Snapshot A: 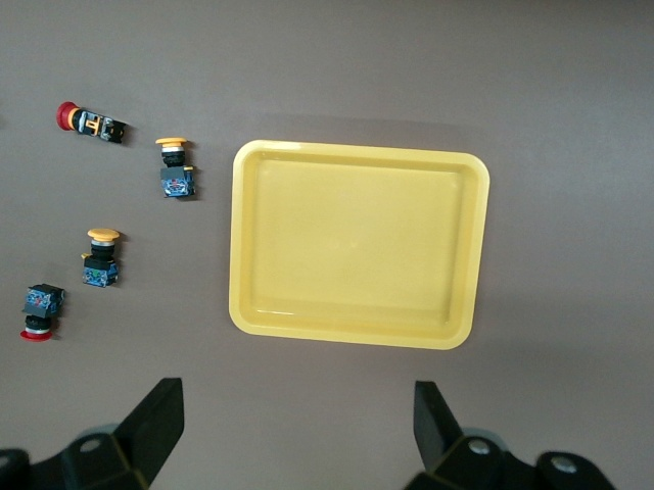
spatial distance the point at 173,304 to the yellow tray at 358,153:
34.5 centimeters
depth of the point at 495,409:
57.8 centimeters
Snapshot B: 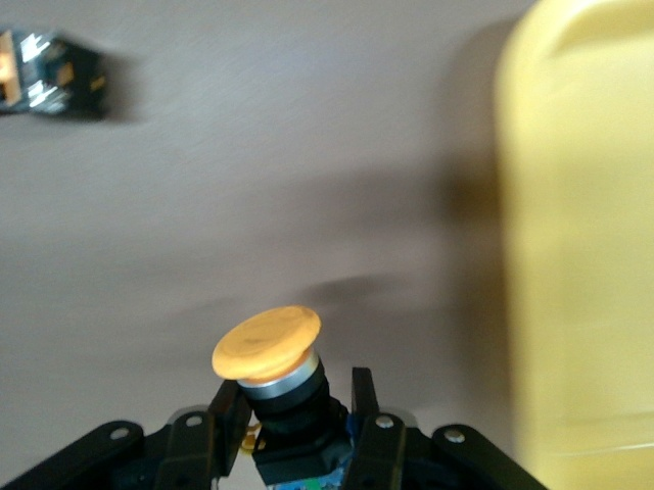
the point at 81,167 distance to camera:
18.9 centimeters
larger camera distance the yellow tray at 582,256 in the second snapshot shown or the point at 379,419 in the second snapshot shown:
the yellow tray at 582,256 in the second snapshot shown
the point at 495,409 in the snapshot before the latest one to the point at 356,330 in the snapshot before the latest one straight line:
24.2 centimeters
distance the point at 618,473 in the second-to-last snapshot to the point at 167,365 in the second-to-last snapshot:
69.2 centimeters
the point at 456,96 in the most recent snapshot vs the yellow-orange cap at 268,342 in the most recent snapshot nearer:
the yellow-orange cap at 268,342 in the most recent snapshot
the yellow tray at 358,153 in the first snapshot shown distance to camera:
51.6 centimeters
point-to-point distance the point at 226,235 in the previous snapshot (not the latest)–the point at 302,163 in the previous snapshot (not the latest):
14.9 centimeters
